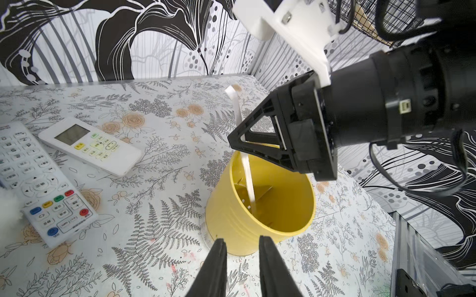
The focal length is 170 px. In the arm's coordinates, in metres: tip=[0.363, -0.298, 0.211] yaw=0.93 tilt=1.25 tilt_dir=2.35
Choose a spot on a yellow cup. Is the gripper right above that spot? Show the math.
Yellow cup: at (285, 196)
Going straight down, the gripper lands at: (180, 286)
Gap right in the image ≈ 0.115 m
Gap up in the image ≈ 0.098 m
Image right, in the arm's axes = (cos(yaw), sin(yaw)) = (cos(0.93), sin(0.93)) = (0.598, 0.802)
Image up, in the arm's axes = (-sin(yaw), cos(yaw)) = (-0.802, 0.598)
Move = gap right × image right + gap up × image up = 0.115 × (0.598, 0.802) + 0.098 × (-0.802, 0.598) = (-0.010, 0.151) m
New position = tip + move = (0.363, -0.298) + (-0.010, 0.151) = (0.353, -0.147) m
Distance to move = √((-0.010)² + 0.151²) = 0.151 m
Lined up (within 0.02 m)? 0.151 ≥ 0.02, so no
